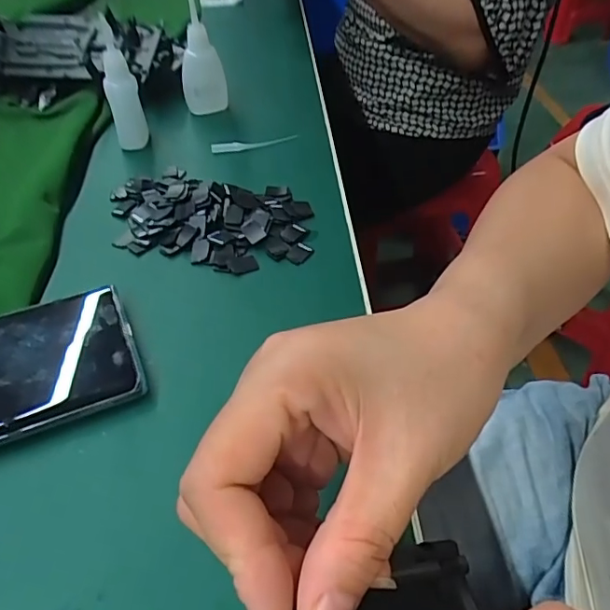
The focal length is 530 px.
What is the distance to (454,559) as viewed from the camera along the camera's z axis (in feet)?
0.521

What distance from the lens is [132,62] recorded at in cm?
43.2

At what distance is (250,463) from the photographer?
126 millimetres

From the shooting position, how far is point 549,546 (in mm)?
333

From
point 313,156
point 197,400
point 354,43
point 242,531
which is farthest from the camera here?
point 354,43

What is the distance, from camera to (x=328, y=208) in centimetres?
34.0

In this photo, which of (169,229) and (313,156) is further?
(313,156)

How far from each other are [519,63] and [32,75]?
550mm

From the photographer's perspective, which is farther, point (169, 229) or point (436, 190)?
point (436, 190)

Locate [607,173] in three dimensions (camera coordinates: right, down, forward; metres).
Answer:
(0.144, -0.063, 0.251)

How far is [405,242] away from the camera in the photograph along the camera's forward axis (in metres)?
1.504

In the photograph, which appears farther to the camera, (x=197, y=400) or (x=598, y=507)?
(x=598, y=507)

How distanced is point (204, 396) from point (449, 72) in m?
0.654

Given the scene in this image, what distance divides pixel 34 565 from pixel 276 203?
0.229 m

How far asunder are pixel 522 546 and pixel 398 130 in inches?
24.09

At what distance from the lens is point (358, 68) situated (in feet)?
2.597

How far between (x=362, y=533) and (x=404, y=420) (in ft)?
0.097

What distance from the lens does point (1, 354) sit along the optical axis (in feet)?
0.781

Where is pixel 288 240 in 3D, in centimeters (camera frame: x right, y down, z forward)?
(-1.0, -3.8, 31.0)

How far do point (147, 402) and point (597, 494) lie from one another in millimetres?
274

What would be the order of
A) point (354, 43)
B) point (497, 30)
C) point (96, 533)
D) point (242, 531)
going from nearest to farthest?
point (242, 531) < point (96, 533) < point (497, 30) < point (354, 43)

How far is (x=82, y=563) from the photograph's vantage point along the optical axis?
0.607 feet

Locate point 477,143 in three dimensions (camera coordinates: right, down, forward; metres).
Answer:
(0.266, -0.250, 0.814)
